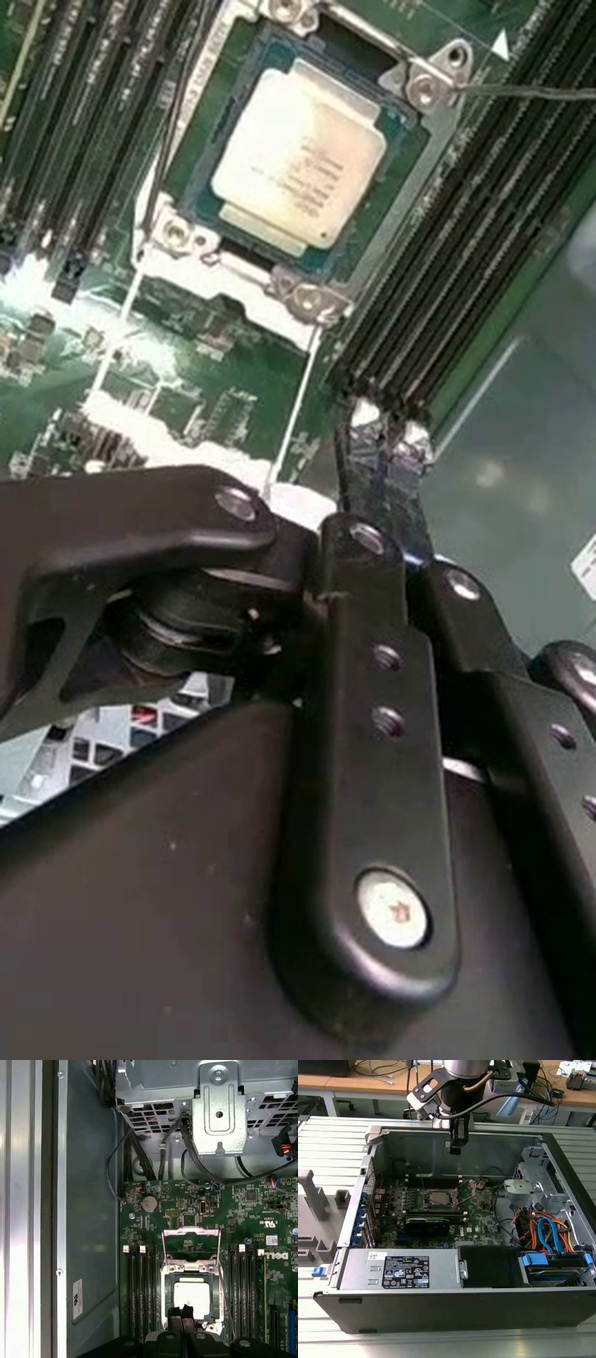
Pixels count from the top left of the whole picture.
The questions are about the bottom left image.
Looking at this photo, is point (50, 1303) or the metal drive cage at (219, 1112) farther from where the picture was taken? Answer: metal drive cage at (219, 1112)
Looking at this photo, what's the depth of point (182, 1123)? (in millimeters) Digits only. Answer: 249
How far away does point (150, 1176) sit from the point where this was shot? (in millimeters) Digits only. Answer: 324
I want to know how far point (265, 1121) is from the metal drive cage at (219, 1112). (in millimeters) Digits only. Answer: 91
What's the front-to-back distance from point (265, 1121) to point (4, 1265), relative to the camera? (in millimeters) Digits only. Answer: 94
